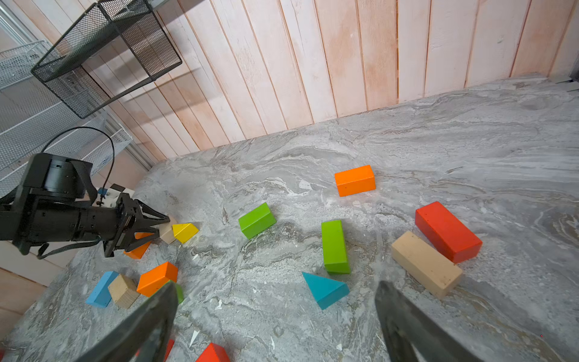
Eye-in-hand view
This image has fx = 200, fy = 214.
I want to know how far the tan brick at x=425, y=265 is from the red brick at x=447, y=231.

Approximately 0.047 m.

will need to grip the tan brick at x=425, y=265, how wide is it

0.038 m

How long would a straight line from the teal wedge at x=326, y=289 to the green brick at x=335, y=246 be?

0.053 m

